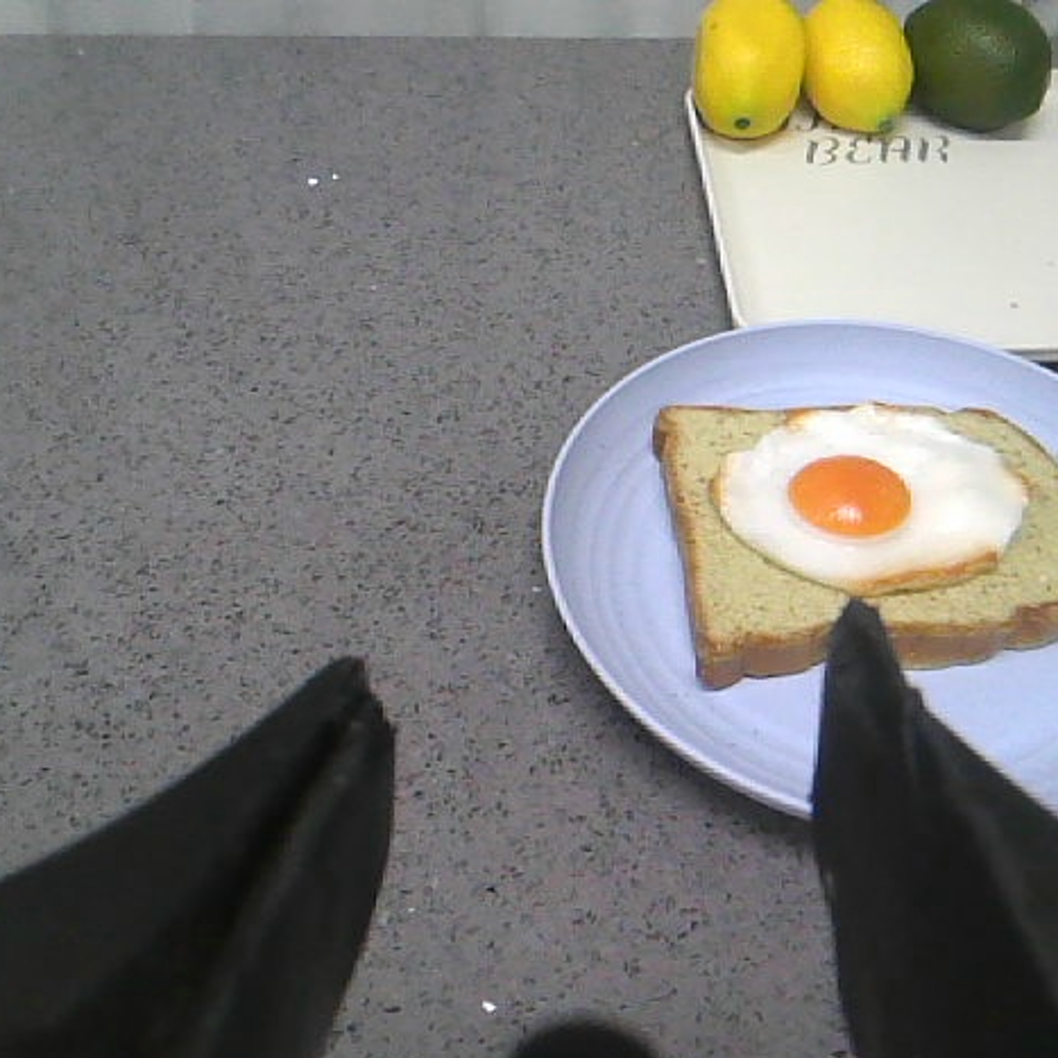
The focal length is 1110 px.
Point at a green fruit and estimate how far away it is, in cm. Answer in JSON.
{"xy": [982, 50], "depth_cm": 58.8}
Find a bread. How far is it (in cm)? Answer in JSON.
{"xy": [762, 621], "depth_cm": 34.6}
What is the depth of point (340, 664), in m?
0.11
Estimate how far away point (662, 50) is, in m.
0.71
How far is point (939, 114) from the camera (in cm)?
62.4
